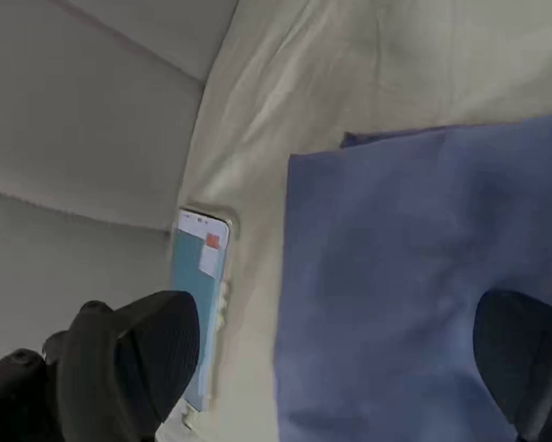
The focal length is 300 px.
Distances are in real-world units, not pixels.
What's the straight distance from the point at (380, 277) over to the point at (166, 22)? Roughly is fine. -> Going straight from the point at (380, 277) to the point at (166, 22) covers 12 inches.
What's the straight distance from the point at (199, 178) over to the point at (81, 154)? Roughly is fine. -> Going straight from the point at (199, 178) to the point at (81, 154) covers 4 inches.
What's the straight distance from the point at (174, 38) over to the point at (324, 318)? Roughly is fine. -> Going straight from the point at (174, 38) to the point at (324, 318) covers 12 inches.
